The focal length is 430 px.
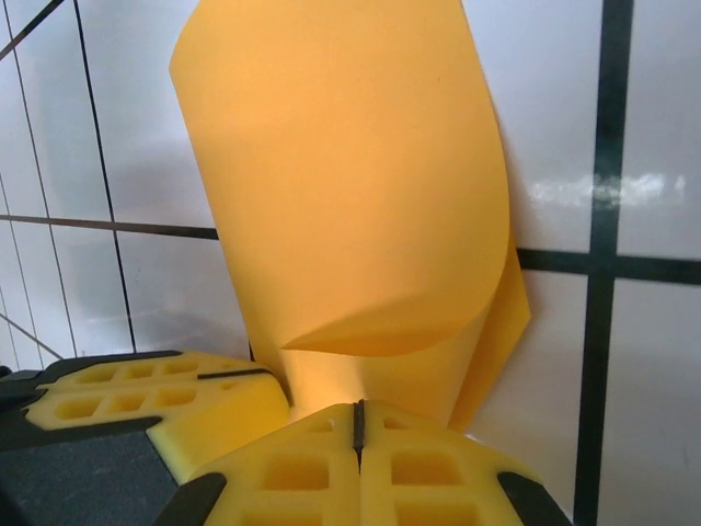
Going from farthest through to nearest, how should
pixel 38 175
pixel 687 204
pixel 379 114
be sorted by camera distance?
1. pixel 38 175
2. pixel 379 114
3. pixel 687 204

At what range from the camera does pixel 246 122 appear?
0.119m

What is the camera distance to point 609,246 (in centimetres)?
6.9

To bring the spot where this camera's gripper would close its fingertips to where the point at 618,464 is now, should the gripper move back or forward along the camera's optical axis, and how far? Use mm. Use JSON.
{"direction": "back", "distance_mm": 18}

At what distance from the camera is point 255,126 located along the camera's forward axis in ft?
0.383

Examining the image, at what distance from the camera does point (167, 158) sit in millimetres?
155

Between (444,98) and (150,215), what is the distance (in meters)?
0.134

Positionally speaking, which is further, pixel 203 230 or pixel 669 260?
pixel 203 230

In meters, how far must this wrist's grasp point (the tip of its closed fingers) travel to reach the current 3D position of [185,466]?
0.044

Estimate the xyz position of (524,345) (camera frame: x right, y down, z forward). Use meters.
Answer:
(0.033, 0.015, 0.082)

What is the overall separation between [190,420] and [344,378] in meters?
0.039

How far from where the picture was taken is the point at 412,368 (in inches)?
3.57

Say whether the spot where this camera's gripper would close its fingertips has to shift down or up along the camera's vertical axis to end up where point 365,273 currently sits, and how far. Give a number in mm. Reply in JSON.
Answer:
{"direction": "up", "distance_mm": 33}

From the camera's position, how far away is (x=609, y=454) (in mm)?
75

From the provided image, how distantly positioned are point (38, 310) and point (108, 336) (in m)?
0.140

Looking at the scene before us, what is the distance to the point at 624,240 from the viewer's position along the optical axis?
6.7cm

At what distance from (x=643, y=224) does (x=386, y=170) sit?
4.8cm

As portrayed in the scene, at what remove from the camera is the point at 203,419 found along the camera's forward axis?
0.108m

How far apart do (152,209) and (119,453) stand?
0.100m

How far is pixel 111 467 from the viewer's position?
0.322 ft

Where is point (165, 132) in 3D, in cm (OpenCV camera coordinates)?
(-6.5, -4.8, 15.2)

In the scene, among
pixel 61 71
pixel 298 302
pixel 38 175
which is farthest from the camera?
pixel 38 175

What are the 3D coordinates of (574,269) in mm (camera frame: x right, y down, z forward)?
(38, 0, 73)

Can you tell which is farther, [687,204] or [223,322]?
[223,322]

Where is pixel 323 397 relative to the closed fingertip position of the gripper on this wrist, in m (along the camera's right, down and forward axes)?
(-0.009, 0.000, 0.021)

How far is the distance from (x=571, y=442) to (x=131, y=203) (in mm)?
178

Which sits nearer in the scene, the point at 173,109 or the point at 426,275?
the point at 426,275
